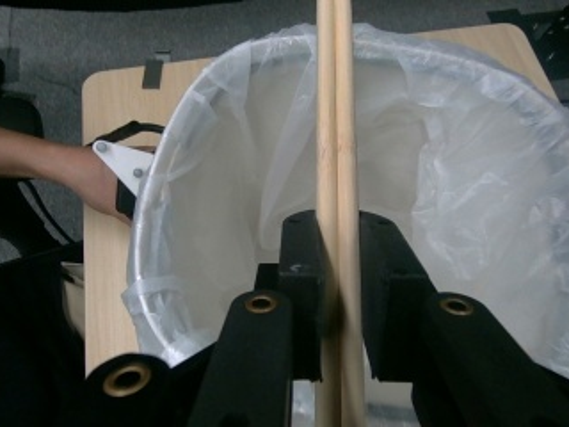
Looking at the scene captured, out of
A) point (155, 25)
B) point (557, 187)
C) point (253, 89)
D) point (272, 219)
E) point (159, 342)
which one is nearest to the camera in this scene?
point (159, 342)

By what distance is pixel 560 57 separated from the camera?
4.508 feet

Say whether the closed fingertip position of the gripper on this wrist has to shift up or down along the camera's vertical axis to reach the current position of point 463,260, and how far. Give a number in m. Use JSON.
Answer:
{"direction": "down", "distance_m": 0.021}

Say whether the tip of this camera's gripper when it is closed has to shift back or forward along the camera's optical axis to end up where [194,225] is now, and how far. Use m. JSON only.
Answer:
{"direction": "forward", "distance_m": 0.096}

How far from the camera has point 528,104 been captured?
195mm

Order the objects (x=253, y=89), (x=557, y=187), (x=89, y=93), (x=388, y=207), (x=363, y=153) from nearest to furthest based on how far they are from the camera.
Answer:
1. (x=557, y=187)
2. (x=253, y=89)
3. (x=363, y=153)
4. (x=388, y=207)
5. (x=89, y=93)

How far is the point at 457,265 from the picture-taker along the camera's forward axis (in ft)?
0.725

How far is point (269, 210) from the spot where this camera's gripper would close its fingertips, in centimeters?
20.4

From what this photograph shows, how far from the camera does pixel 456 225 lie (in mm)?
220

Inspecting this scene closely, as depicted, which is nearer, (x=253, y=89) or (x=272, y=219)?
(x=253, y=89)

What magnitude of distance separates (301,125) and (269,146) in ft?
0.100

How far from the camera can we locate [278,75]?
0.214 metres

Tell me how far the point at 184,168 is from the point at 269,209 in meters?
0.129

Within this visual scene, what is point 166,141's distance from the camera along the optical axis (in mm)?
181

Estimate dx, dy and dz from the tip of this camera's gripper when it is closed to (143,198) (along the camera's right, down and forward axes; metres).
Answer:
(-0.075, -0.013, 0.060)

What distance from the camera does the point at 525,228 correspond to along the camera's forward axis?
18.1 cm

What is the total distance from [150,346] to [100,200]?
23.0cm

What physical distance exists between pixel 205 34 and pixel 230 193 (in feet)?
4.088

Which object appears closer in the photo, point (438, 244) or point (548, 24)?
point (438, 244)

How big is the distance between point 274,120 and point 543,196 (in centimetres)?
15.1

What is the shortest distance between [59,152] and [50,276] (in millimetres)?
208

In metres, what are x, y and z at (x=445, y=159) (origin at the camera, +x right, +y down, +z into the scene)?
(0.100, -0.034, 0.236)

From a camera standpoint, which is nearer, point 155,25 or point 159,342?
point 159,342

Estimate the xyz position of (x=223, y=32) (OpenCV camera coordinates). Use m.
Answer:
(-0.210, -0.623, 1.335)

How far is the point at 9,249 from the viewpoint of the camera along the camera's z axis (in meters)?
1.080

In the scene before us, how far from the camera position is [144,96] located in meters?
0.474

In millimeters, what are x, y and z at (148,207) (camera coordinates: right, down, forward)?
(-60, -3, 172)
